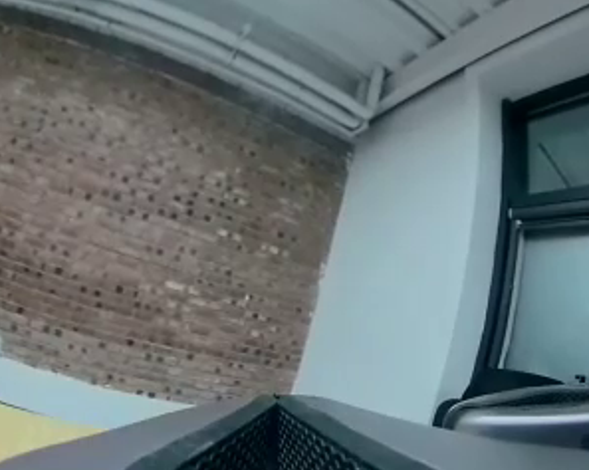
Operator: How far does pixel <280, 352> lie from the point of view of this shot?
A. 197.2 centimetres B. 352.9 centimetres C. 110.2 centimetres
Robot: A
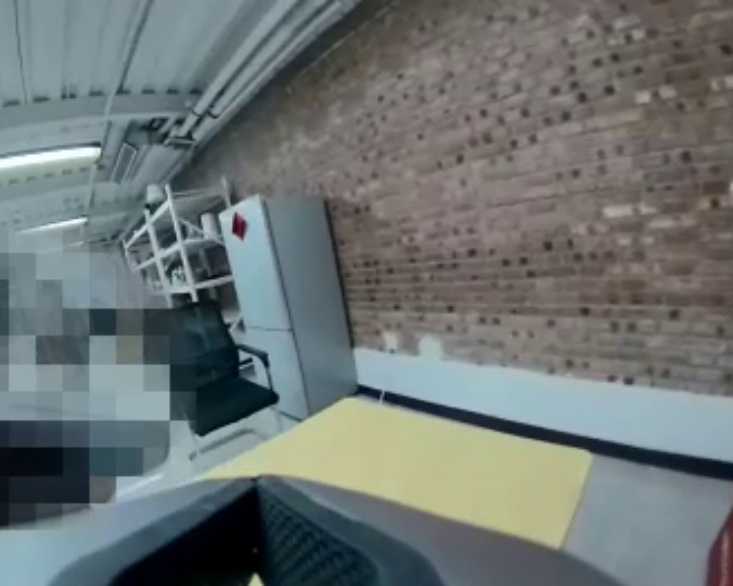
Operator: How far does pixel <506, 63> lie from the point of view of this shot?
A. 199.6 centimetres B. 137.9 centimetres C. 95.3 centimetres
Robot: B
